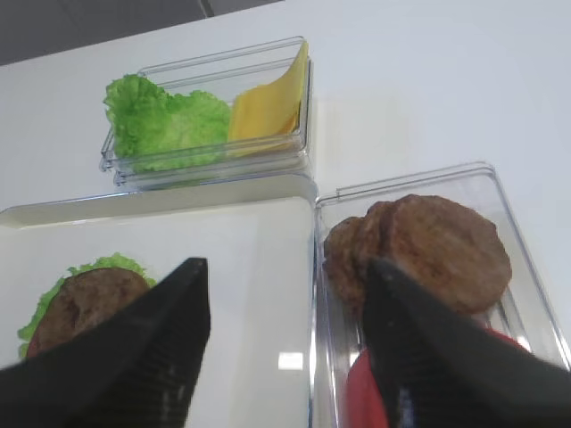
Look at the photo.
Relative to the camera, point x=24, y=326 sits at a depth of 37.3 cm.
Along the depth axis, the patty bin at x=500, y=204 lies beyond point x=193, y=380 by 20.1 cm.
The segment joining the patty bin at x=500, y=204 and point x=24, y=326 has a length of 39.4 cm.
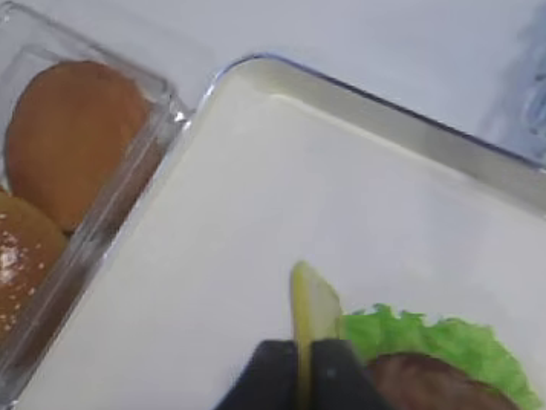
Relative to the camera, point x=237, y=135 sits at a depth of 39.6 cm.
The segment joining point x=274, y=383 and point x=522, y=89 has a length of 28.3 cm.
